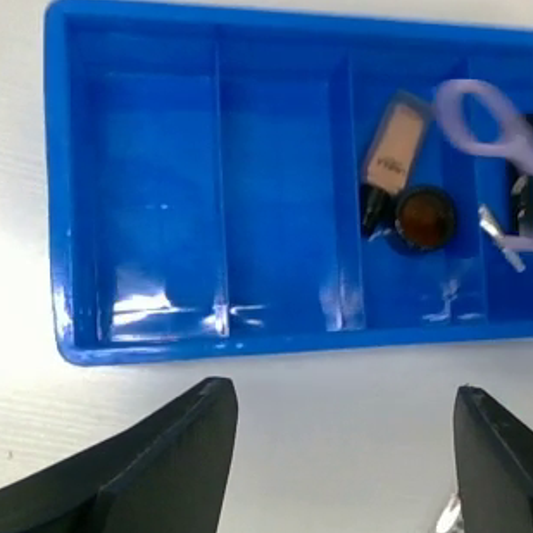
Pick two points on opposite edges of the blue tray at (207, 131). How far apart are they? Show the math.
Real size ≈ 19.6 cm
Edge pixels: (305, 14), (326, 347)
Size in pixels = √((326 - 305)² + (347 - 14)²) = 334 px
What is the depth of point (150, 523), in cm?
9.6
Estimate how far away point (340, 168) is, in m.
0.465
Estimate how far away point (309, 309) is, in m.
0.470
